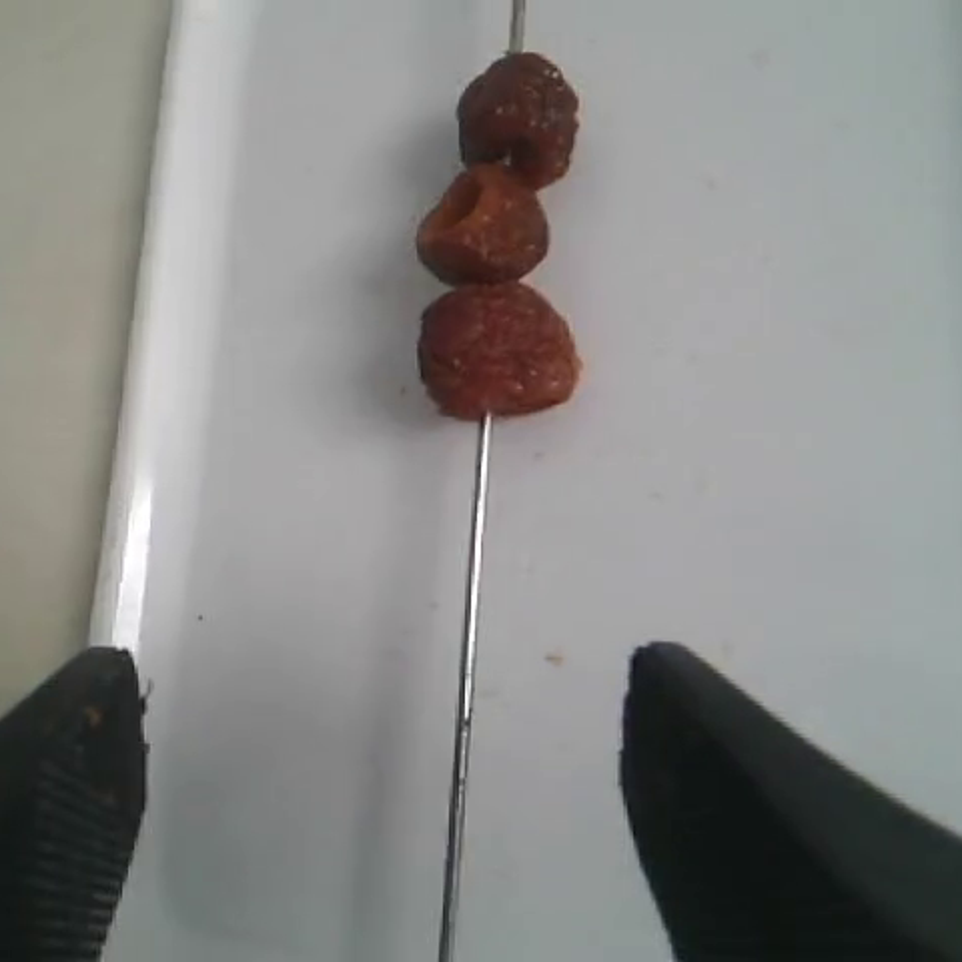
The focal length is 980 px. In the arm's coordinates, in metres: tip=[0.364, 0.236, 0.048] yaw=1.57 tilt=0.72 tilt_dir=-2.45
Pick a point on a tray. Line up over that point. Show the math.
Tray: pixel (772, 482)
Going straight down, the gripper lands at: (561, 688)
Offset right in the picture ≈ 0.037 m
Offset up in the picture ≈ 0.036 m
Picture right, in the arm's axes = (cos(yaw), sin(yaw)) = (cos(1.57), sin(1.57)) = (0.001, 1.000)
Picture up, in the arm's axes = (-sin(yaw), cos(yaw)) = (-1.000, 0.001)
Move = offset right × picture right + offset up × picture up = 0.037 × (0.001, 1.000) + 0.036 × (-1.000, 0.001) = (-0.036, 0.037) m
Target = tip + move = (0.364, 0.236) + (-0.036, 0.037) = (0.328, 0.273) m
Distance to move = √((-0.036)² + 0.037²) = 0.052 m
Lined up already (within 0.02 m)? 0.052 ≥ 0.02, so no
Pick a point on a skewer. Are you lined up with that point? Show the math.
Skewer: pixel (465, 706)
Going straight down, the gripper lands at: (561, 688)
Offset right in the picture ≈ -0.018 m
Offset up in the picture ≈ -0.004 m
Picture right, in the arm's axes = (cos(yaw), sin(yaw)) = (cos(1.57), sin(1.57)) = (0.001, 1.000)
Picture up, in the arm's axes = (-sin(yaw), cos(yaw)) = (-1.000, 0.001)
Move = offset right × picture right + offset up × picture up = -0.018 × (0.001, 1.000) + (-0.004) × (-1.000, 0.001) = (0.004, -0.018) m
Target = tip + move = (0.364, 0.236) + (0.004, -0.018) = (0.368, 0.218) m
Distance to move = √(0.004² + (-0.018)²) = 0.018 m
Lined up (within 0.02 m)? 0.018 < 0.02, so yes
